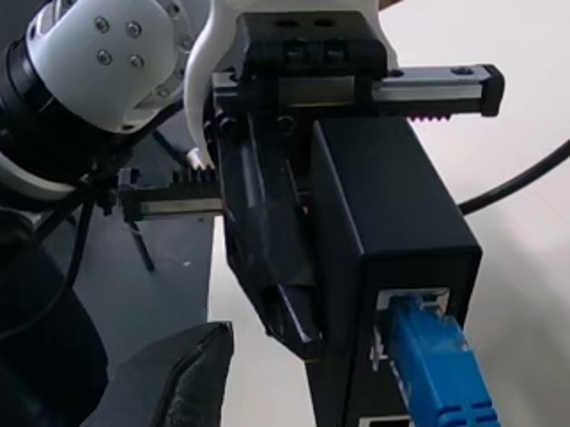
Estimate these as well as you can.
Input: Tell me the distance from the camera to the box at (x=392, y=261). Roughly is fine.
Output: Approx. 114 millimeters
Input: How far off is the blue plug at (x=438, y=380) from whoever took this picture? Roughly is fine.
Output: Approx. 101 millimeters
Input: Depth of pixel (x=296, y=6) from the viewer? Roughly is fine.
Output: Approx. 172 millimeters
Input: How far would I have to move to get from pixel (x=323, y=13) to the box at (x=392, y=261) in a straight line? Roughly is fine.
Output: Approx. 82 millimeters
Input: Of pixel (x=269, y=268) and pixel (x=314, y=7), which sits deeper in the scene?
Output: Pixel (x=314, y=7)
